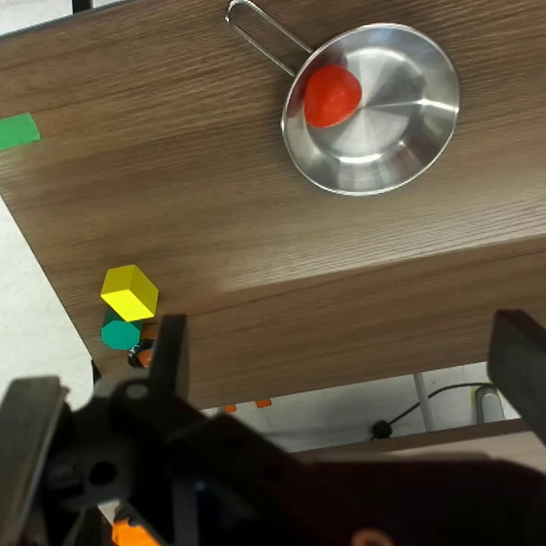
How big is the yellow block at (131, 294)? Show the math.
True span ≈ 6.2 cm
Opposite edges: (108, 270), (152, 316)
Span in the image = √((152 - 108)² + (316 - 270)²) = 64 px
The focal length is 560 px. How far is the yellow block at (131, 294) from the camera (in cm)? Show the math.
Distance = focal length × true span / span in the image = 560 × 6.2 / 64 = 54.2 cm
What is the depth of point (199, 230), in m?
0.513
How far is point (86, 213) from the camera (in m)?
0.501
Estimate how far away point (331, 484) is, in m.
0.081
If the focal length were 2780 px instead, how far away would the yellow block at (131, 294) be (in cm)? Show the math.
Distance = focal length × true span / span in the image = 2780 × 6.2 / 64 = 269.3 cm
